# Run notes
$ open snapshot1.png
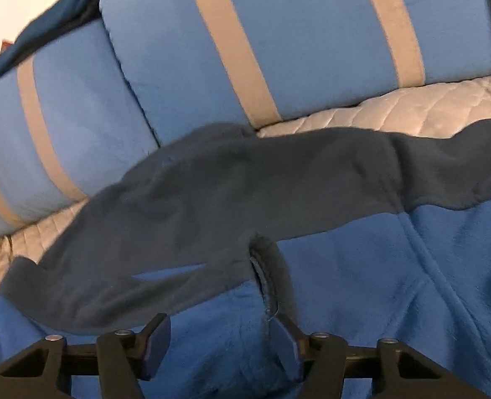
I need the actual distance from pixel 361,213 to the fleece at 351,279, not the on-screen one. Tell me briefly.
Approximately 6.3 centimeters.

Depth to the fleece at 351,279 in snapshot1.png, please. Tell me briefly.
Close to 19.3 centimeters.

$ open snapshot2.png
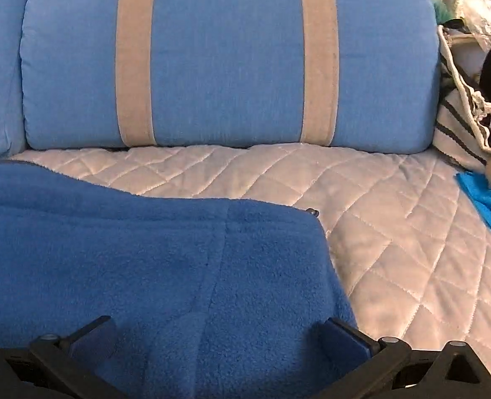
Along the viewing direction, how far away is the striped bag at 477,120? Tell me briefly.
31.5 centimeters, roughly.

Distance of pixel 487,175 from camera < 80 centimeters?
Yes.

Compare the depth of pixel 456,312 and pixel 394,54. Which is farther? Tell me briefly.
It would be pixel 394,54.

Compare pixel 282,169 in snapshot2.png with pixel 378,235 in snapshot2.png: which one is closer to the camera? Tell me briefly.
Pixel 378,235 in snapshot2.png.

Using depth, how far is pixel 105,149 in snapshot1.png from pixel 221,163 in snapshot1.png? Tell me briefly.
I get 23.4 centimeters.

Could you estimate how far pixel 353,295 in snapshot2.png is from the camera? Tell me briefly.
Somewhere near 18.5 centimeters.

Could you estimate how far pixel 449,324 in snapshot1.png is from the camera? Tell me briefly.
Looks like 13.3 centimeters.

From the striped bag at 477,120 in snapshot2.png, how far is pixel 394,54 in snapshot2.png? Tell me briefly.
Somewhere around 13.2 centimeters.

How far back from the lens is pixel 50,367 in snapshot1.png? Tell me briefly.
Roughly 6.0 centimeters.

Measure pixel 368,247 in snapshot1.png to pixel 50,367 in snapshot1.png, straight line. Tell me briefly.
They're about 19.6 centimeters apart.

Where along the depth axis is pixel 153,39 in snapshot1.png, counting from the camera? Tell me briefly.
Approximately 38.3 centimeters.

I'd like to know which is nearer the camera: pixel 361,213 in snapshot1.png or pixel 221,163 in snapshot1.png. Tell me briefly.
Pretty sure it's pixel 361,213 in snapshot1.png.

